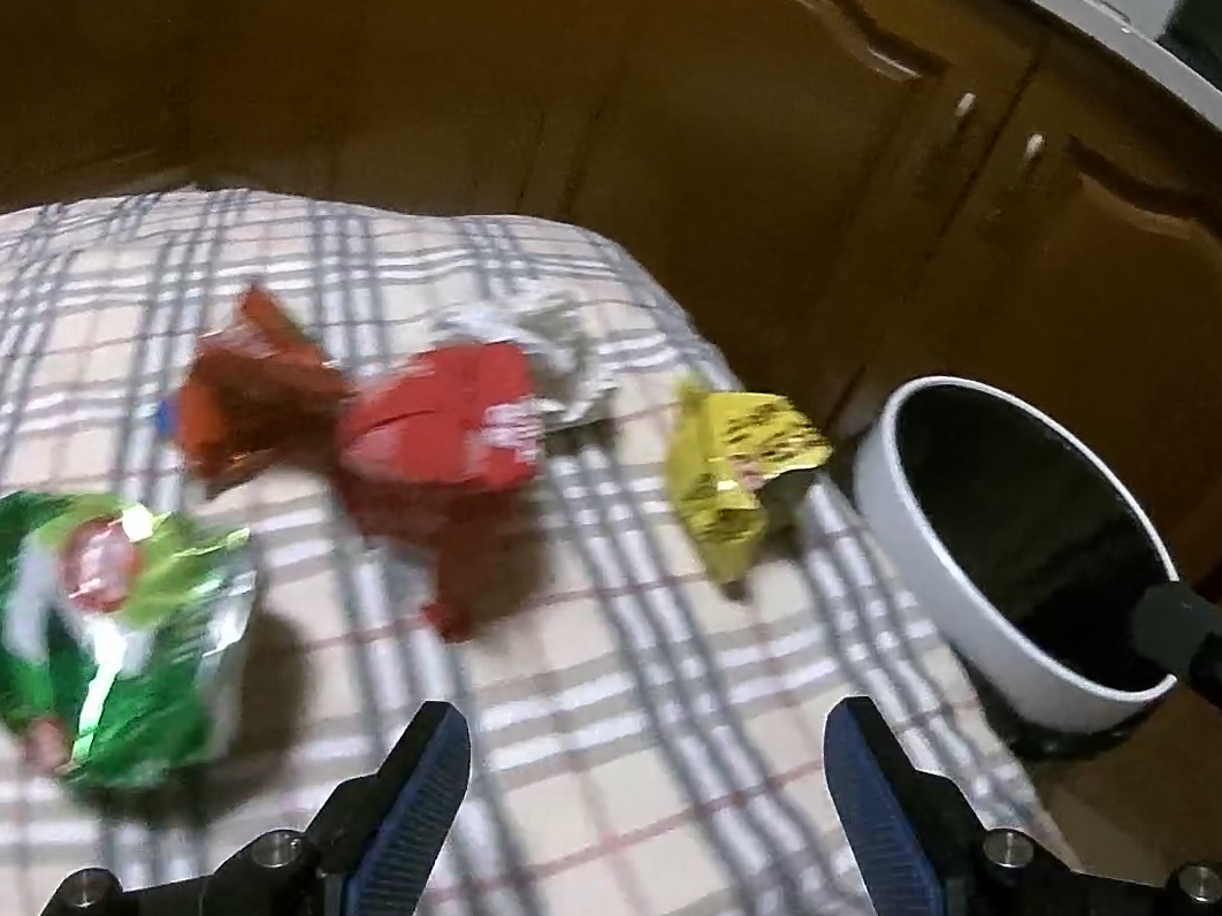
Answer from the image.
Which direction, right or left, would a robot push the white bin @ x=949, y=567 to get it to the yellow wrapper @ x=738, y=465?
Options: left | right

left

Going by the image alone, is the white bin @ x=949, y=567 on the right or the left of the brown-red wrapper @ x=247, y=396?
Options: left | right

right

Using the yellow wrapper @ x=738, y=465 as the origin, is the green foil bag @ x=98, y=624 up or down along the image's vertical axis?
Options: down | up

down

For the brown-red wrapper @ x=247, y=396, the stationary target, which direction must the red wrapper @ x=444, y=452 be moved horizontally in the image?
Options: left | right

left

